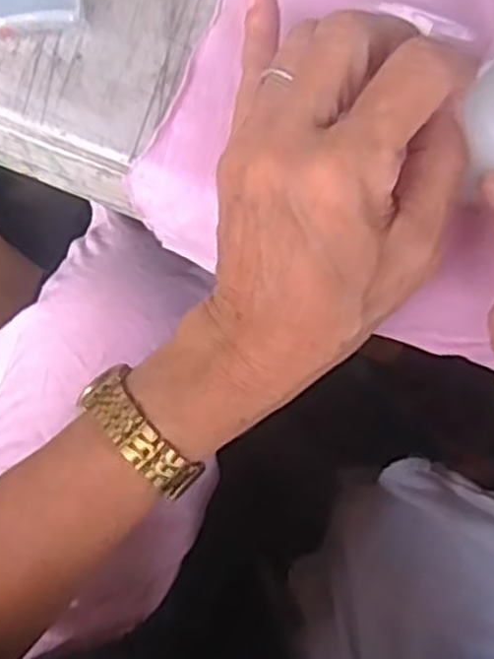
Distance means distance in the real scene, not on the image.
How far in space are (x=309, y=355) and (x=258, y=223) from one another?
4.7 cm

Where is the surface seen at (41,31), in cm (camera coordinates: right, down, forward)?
(-8.4, -12.0, 31.4)

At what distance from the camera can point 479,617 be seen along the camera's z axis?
0.407m

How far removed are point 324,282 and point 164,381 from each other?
0.226 ft

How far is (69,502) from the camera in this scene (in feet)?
0.902

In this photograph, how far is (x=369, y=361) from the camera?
833mm

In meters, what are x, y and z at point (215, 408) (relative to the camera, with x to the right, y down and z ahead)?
(-0.012, 0.028, 0.274)

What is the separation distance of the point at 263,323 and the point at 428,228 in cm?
6.0

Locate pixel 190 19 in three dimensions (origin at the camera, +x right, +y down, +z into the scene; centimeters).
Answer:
(-2.4, -12.5, 32.6)

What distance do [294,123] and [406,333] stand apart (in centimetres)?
11.6

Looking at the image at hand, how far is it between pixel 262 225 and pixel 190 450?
0.268 ft

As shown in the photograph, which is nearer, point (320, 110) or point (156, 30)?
point (320, 110)

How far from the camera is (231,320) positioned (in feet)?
0.910

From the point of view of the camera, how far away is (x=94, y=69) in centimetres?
31.7

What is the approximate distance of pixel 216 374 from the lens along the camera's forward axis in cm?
27.6

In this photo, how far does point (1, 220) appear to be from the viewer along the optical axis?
103.3cm

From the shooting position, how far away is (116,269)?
0.406 meters

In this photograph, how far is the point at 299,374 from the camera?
0.893ft

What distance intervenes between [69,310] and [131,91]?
12.8 centimetres
